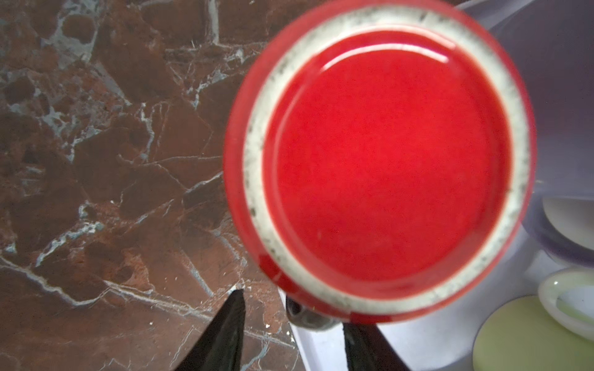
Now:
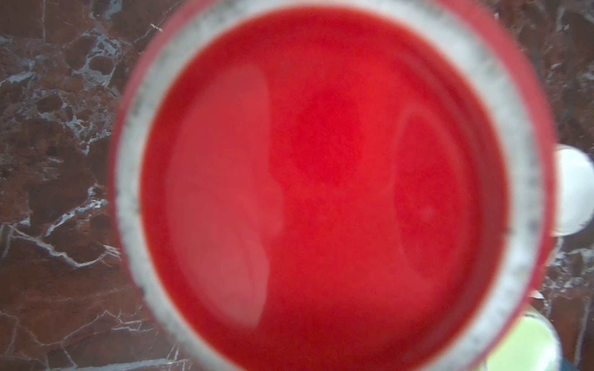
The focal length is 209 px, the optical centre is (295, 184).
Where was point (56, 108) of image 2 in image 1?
[27, 95]
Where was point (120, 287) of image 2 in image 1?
[128, 332]
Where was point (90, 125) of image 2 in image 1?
[73, 120]
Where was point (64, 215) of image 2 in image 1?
[54, 241]
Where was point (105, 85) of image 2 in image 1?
[86, 59]
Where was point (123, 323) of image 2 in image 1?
out of view
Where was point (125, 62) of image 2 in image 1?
[111, 21]
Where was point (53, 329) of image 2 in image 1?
out of view
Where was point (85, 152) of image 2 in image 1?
[70, 157]
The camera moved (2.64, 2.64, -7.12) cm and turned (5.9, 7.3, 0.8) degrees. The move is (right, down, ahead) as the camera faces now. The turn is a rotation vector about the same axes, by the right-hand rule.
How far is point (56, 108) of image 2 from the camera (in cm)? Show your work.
Match in image 1: (27, 95)
Lens distortion: small
Without the rotation = (27, 95) rotated by (-5.9, -7.3, -0.8) degrees = (-44, 109)
Shift in x = -44 − 56 = -100 px
Pixels from centre = -44 − 295 = -339 px
Depth = (focal length × move right − pixels from centre × move ahead) ÷ shift = (209 × 2.64 − (-339) × (-7.12)) ÷ (-100) = (551.76 − 2413.68) ÷ (-100) = -1861.92 ÷ (-100) = 18.6 cm
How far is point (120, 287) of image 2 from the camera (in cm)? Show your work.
Match in image 1: (128, 332)
Lens distortion: small, but non-square pixels can throw off triangulation
Estimated depth ≈ 19.4 cm
